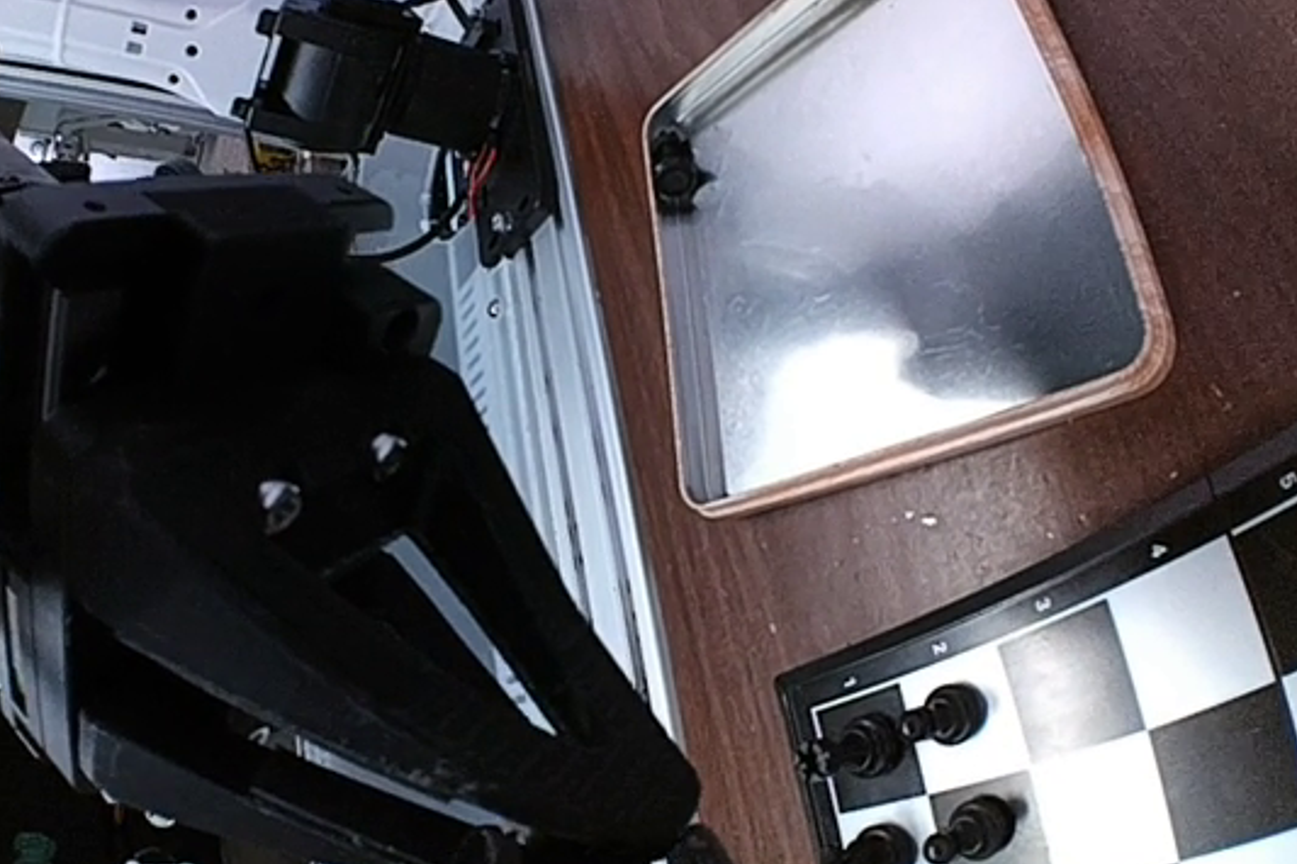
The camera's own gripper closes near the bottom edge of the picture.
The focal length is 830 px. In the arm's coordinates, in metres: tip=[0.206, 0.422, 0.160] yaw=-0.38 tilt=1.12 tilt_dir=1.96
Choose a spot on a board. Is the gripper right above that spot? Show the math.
Board: pixel (1157, 672)
Going straight down, the gripper lands at: (604, 858)
Offset right in the image ≈ 0.028 m
Offset up in the image ≈ 0.012 m
Image right, in the arm's axes = (cos(yaw), sin(yaw)) = (cos(-0.38), sin(-0.38)) = (0.929, -0.371)
Image up, in the arm's axes = (-sin(yaw), cos(yaw)) = (0.371, 0.929)
Move = offset right × image right + offset up × image up = 0.028 × (0.929, -0.371) + 0.012 × (0.371, 0.929) = (0.030, 0.001) m
Goal = tip + move = (0.206, 0.422) + (0.030, 0.001) = (0.236, 0.423) m
Length of the move = √(0.030² + 0.001²) = 0.030 m
Lined up (within 0.02 m)? 0.030 ≥ 0.02, so no
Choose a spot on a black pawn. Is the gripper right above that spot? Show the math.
Black pawn: pixel (984, 823)
Going straight down, the gripper lands at: (604, 858)
Offset right in the image ≈ -0.016 m, ignoring height (the point only appears right of the landing spot because of the viewpoint)
Offset up in the image ≈ -0.020 m, ignoring height (the point only appears above the landing spot because of the viewpoint)
Image right, in the arm's axes = (cos(yaw), sin(yaw)) = (cos(-0.38), sin(-0.38)) = (0.929, -0.371)
Image up, in the arm's axes = (-sin(yaw), cos(yaw)) = (0.371, 0.929)
Move = offset right × image right + offset up × image up = -0.016 × (0.929, -0.371) + (-0.020) × (0.371, 0.929) = (-0.022, -0.013) m
Goal = tip + move = (0.206, 0.422) + (-0.022, -0.013) = (0.184, 0.409) m
Length of the move = √((-0.022)² + (-0.013)²) = 0.026 m
Lined up (within 0.02 m)? 0.026 ≥ 0.02, so no
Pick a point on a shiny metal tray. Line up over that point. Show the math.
Shiny metal tray: pixel (908, 271)
Going straight down, the gripper lands at: (604, 858)
Offset right in the image ≈ -0.030 m, ignoring height (the point only appears right of the landing spot because of the viewpoint)
Offset up in the image ≈ 0.131 m
Image right, in the arm's axes = (cos(yaw), sin(yaw)) = (cos(-0.38), sin(-0.38)) = (0.929, -0.371)
Image up, in the arm's axes = (-sin(yaw), cos(yaw)) = (0.371, 0.929)
Move = offset right × image right + offset up × image up = -0.030 × (0.929, -0.371) + 0.131 × (0.371, 0.929) = (0.021, 0.133) m
Goal = tip + move = (0.206, 0.422) + (0.021, 0.133) = (0.227, 0.555) m
Length of the move = √(0.021² + 0.133²) = 0.135 m
Lined up before the move (within 0.02 m)? 0.135 ≥ 0.02, so no
